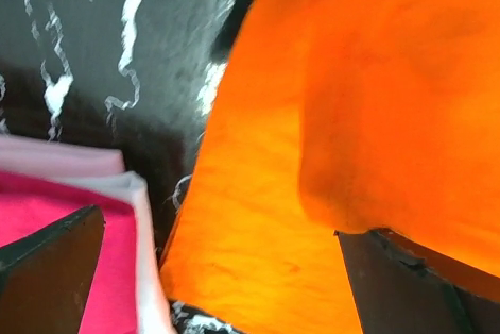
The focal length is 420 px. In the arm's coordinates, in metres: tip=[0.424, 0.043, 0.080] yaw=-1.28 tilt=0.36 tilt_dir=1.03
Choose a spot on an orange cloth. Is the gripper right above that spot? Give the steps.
Orange cloth: pixel (402, 23)
Going straight down, the gripper lands at: (253, 133)
Error right in the image ≈ 0.053 m
Error up in the image ≈ 0.058 m
Image right, in the arm's axes = (cos(yaw), sin(yaw)) = (cos(-1.28), sin(-1.28)) = (0.287, -0.958)
Image up, in the arm's axes = (-sin(yaw), cos(yaw)) = (0.958, 0.287)
Move = error right × image right + error up × image up = 0.053 × (0.287, -0.958) + 0.058 × (0.958, 0.287) = (0.071, -0.034) m
Goal = tip + move = (0.424, 0.043) + (0.071, -0.034) = (0.495, 0.009) m
Length of the move = √(0.071² + (-0.034)²) = 0.079 m
Lined up (within 0.02 m)? 0.079 ≥ 0.02, so no
